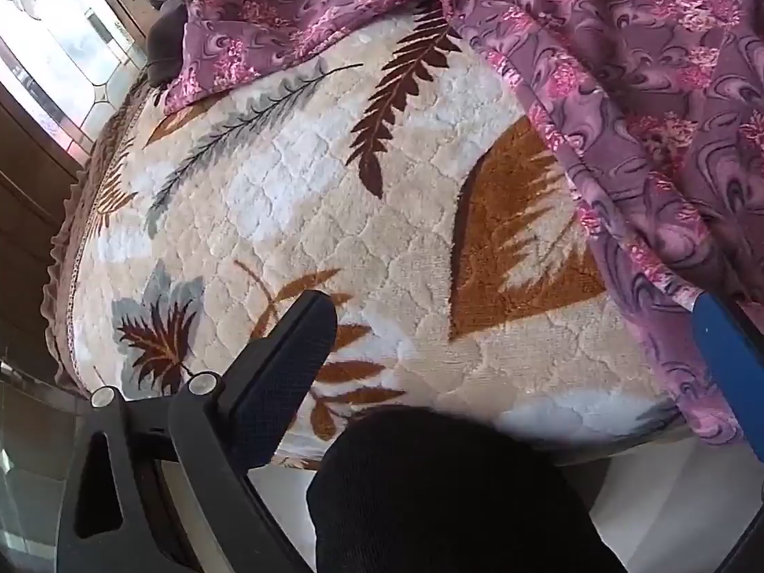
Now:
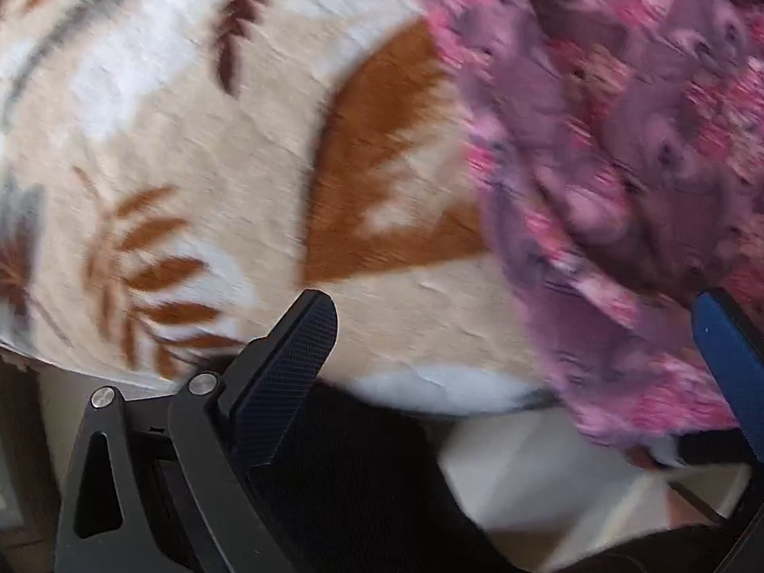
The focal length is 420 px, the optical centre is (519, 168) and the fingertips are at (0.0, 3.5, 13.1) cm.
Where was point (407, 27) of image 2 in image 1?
[515, 127]
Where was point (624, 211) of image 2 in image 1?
[704, 237]
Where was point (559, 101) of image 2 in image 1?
[640, 161]
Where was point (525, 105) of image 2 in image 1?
[614, 169]
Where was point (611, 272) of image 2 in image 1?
[703, 288]
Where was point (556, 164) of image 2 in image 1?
[645, 209]
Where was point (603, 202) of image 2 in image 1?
[686, 233]
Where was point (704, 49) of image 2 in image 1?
[751, 92]
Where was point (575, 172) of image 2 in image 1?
[660, 213]
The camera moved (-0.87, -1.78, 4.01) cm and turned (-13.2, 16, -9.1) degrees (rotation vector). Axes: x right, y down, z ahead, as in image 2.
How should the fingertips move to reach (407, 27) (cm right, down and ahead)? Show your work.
In image 1: (515, 127)
Lens distortion: too large to triangulate
Depth by eye ≈ 17.4 cm
Right of the camera ≈ -5.0 cm
Down from the camera ≈ -6.3 cm
Offset = (right, down, depth) − fingertips = (-5.0, -6.3, 17.4) − (0.0, 3.5, 13.1) = (-5.0, -9.8, 4.3) cm
Between the fingers? no
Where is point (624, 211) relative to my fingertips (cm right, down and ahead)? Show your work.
In image 1: (704, 237)
Lens distortion: too large to triangulate
Depth by eye ≈ 14.2 cm
Right of the camera = (x − centre x) × depth / focal length = (624 − 519) × 14.2 / 420 = 3.5 cm
Down from the camera = (y − centre y) × depth / focal length = (211 − 168) × 14.2 / 420 = 1.5 cm
Offset = (right, down, depth) − fingertips = (3.5, 1.5, 14.2) − (0.0, 3.5, 13.1) = (3.5, -2.0, 1.1) cm
Between the fingers? no
